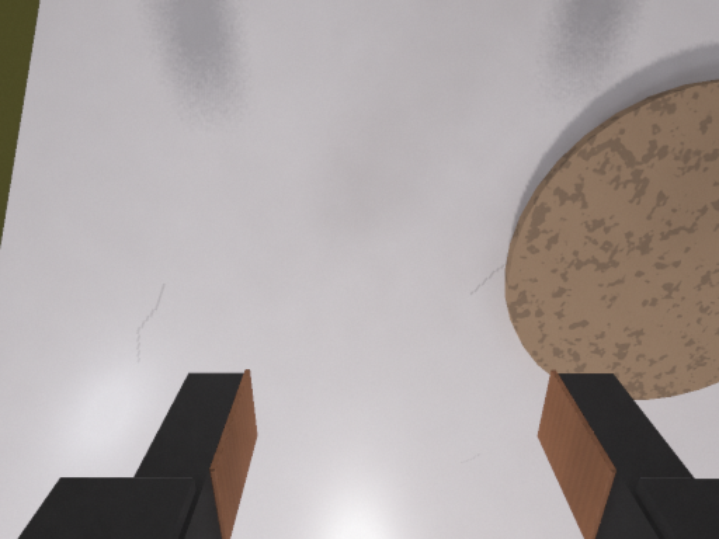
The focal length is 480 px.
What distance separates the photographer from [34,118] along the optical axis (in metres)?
0.122

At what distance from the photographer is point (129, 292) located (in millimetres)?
145

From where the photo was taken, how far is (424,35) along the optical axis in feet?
0.381

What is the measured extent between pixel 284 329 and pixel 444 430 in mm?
71

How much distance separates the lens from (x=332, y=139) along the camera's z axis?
12.7 cm

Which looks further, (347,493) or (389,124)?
(347,493)

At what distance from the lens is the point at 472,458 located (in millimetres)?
181

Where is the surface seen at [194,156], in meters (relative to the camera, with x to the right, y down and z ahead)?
(-0.044, -0.030, 0.128)

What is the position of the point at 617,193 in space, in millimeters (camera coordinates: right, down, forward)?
(71, -21, 131)

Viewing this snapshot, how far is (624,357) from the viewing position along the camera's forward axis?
0.156 meters

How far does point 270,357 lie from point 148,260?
49mm

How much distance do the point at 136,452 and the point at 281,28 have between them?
153 mm

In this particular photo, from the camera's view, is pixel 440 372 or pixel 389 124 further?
pixel 440 372

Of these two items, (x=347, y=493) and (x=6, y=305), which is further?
(x=347, y=493)

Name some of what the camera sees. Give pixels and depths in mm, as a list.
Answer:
- coaster (627, 250): 139 mm

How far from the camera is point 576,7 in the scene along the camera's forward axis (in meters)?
0.114

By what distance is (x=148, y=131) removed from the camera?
0.408 feet

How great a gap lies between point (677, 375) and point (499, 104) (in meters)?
0.112
